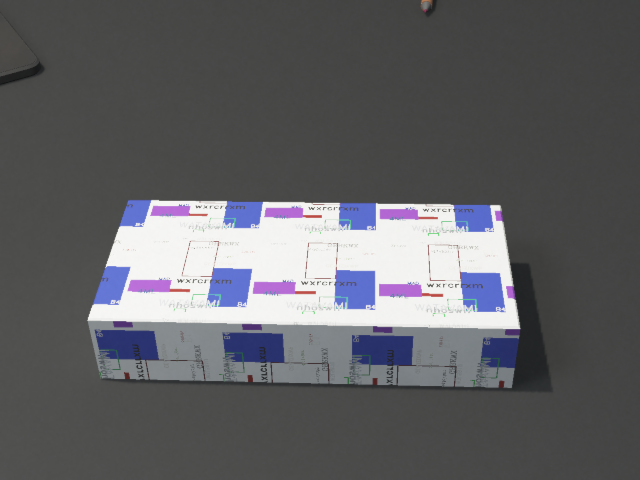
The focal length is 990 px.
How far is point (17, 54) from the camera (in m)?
0.656
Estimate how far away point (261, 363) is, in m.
0.422
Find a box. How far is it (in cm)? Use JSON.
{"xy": [308, 294], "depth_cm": 42.0}
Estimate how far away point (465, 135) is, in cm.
58.3
